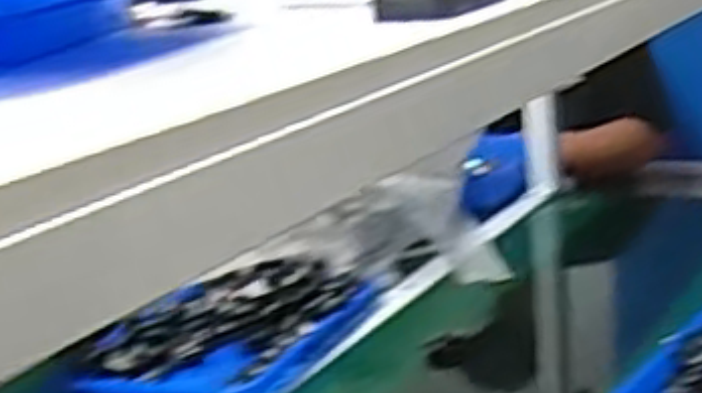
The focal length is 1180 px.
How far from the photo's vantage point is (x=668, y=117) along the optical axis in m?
2.088

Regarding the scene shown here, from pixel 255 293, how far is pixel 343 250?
12.8cm

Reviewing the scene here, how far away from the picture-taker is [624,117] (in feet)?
6.952

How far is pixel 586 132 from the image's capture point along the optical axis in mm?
2143

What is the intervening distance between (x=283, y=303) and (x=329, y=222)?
0.136m

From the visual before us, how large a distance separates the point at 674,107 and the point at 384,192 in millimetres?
841

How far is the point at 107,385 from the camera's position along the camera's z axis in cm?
120.4

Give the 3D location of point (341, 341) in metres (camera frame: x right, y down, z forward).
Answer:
(-0.009, 0.161, 1.314)

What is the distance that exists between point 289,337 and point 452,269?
0.247 m

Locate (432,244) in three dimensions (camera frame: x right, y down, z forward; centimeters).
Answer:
(10.2, 6.0, 145.7)

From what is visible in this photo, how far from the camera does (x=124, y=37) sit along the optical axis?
2.323ft

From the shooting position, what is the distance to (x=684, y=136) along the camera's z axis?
2.102m

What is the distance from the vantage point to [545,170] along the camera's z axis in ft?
5.710

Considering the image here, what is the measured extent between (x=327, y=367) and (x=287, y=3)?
594 millimetres

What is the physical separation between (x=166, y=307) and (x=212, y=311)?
5.1cm

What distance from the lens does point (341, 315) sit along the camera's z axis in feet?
4.367

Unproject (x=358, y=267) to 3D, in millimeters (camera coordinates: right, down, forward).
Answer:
(10, 85, 1432)

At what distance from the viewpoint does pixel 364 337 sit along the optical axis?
1.356m
